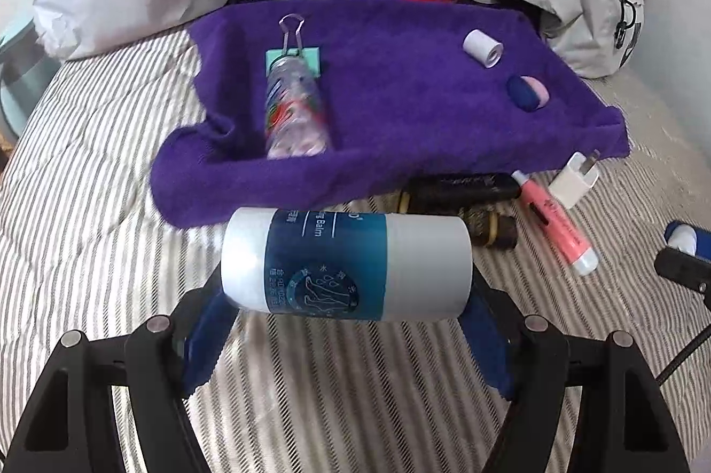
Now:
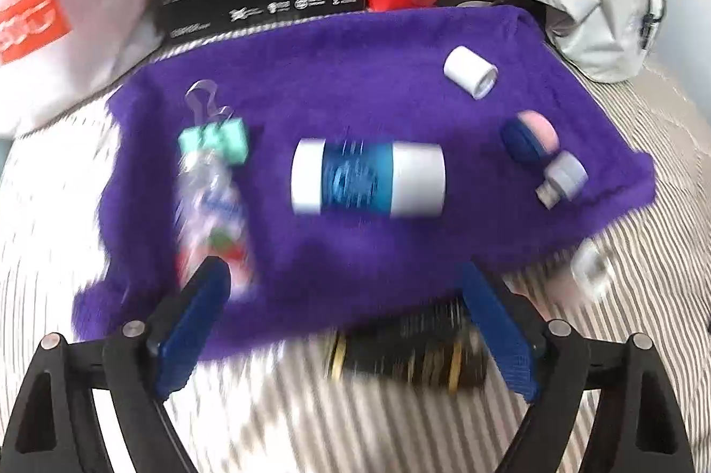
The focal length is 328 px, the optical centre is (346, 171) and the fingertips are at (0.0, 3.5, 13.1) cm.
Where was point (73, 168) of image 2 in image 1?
[141, 79]
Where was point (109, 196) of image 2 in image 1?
[207, 73]
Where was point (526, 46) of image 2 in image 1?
[524, 37]
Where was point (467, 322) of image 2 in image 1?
[502, 193]
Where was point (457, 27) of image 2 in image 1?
[474, 17]
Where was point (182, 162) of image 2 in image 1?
[273, 63]
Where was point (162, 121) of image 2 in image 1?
[245, 42]
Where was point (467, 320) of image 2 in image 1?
[502, 191]
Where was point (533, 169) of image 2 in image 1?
[530, 112]
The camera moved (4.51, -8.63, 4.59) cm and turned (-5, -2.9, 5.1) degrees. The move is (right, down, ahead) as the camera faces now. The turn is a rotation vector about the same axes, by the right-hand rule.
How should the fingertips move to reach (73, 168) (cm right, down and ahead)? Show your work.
Same point in image 1: (141, 79)
Lens distortion: too large to triangulate
Depth by eye ≈ 20.6 cm
Right of the camera ≈ -23.1 cm
Down from the camera ≈ -0.3 cm
From the fingertips = (right, down, depth) - fingertips = (-23.1, -0.3, 20.6) - (0.0, 3.5, 13.1) = (-23.1, -3.8, 7.5) cm
Would the fingertips close on that exact spot? no
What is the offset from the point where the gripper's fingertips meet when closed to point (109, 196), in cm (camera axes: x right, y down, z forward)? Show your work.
Same point in image 1: (207, 73)
Lens distortion: too large to triangulate
Depth by eye ≈ 14.9 cm
Right of the camera ≈ -13.3 cm
Down from the camera ≈ 1.4 cm
From the fingertips = (right, down, depth) - fingertips = (-13.3, 1.4, 14.9) - (0.0, 3.5, 13.1) = (-13.3, -2.1, 1.8) cm
Would the fingertips close on that exact spot? no
